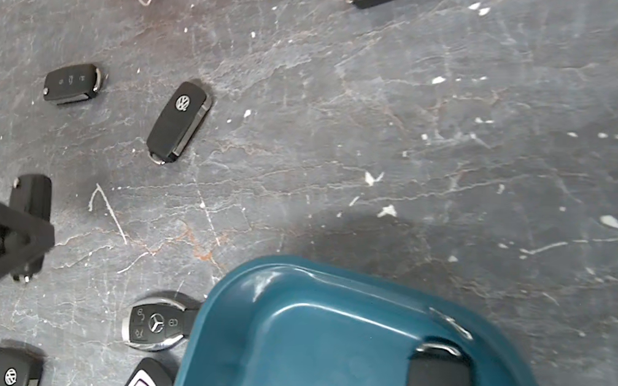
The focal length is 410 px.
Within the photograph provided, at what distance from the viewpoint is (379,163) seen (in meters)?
0.294

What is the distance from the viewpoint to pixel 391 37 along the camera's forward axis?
0.321 metres

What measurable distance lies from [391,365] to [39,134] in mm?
394

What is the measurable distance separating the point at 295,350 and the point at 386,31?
0.728 ft

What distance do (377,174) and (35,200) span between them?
0.746 feet

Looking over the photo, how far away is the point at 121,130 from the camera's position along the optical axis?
366mm

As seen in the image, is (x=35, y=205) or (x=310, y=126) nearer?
(x=35, y=205)

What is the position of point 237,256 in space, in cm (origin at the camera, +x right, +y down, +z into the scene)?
(-5.5, 4.4, 29.9)

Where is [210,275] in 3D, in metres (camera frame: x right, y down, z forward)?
(-0.075, 0.059, 0.300)

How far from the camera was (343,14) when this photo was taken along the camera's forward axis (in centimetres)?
33.8

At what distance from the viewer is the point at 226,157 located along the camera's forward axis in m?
0.327

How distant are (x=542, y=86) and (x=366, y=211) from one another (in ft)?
0.406

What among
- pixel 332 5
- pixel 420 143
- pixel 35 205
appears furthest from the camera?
pixel 332 5

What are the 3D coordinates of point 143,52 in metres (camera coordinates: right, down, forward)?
(-0.162, -0.127, 0.388)

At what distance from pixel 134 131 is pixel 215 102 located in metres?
0.084

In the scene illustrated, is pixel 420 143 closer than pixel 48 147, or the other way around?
pixel 420 143

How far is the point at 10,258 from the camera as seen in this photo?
215 millimetres

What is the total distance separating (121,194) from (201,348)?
181mm

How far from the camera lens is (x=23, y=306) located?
1.104 feet

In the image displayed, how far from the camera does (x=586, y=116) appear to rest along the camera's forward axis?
0.896ft

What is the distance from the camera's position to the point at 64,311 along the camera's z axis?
0.323m

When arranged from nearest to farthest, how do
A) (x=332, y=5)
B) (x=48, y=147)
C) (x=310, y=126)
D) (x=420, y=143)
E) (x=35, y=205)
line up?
(x=35, y=205) < (x=420, y=143) < (x=310, y=126) < (x=332, y=5) < (x=48, y=147)

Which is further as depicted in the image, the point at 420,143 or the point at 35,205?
the point at 420,143
